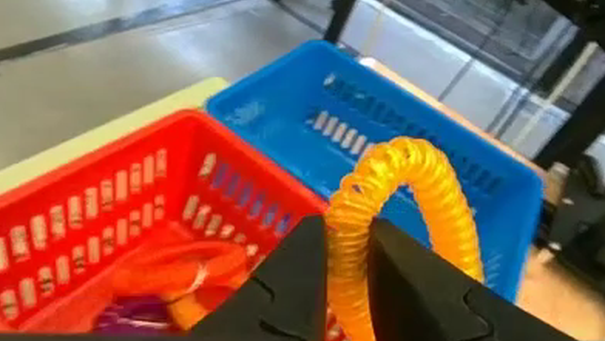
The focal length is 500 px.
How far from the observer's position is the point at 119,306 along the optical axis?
20.1 cm

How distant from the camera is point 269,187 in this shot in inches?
7.94

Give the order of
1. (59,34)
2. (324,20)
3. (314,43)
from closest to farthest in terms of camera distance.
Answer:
(314,43) → (59,34) → (324,20)

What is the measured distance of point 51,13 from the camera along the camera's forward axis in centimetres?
157.1

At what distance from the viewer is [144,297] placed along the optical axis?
0.664ft

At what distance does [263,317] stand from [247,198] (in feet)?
0.478

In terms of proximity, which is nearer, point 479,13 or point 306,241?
point 306,241

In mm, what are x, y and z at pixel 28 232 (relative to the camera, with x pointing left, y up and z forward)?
(89, -20, 160)

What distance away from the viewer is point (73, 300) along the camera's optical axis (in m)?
0.194

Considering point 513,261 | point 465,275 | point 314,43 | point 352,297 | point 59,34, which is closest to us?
point 465,275

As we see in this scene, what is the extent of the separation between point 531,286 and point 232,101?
0.418 metres

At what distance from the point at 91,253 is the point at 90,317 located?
0.025m

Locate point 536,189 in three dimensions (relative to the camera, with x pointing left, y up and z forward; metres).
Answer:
(-0.120, -0.009, 0.259)

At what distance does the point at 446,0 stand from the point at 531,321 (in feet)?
8.479

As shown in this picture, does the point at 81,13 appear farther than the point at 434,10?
No

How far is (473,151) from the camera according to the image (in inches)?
10.79

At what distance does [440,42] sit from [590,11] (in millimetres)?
1870

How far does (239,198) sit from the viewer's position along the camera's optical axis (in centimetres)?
21.0

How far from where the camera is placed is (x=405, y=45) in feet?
7.334

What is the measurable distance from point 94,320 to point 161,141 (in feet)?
0.244

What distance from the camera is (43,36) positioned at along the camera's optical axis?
148.1 centimetres

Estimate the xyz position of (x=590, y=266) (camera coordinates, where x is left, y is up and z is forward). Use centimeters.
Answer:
(-30.6, -10.1, 53.6)

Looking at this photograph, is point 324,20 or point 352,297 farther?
point 324,20
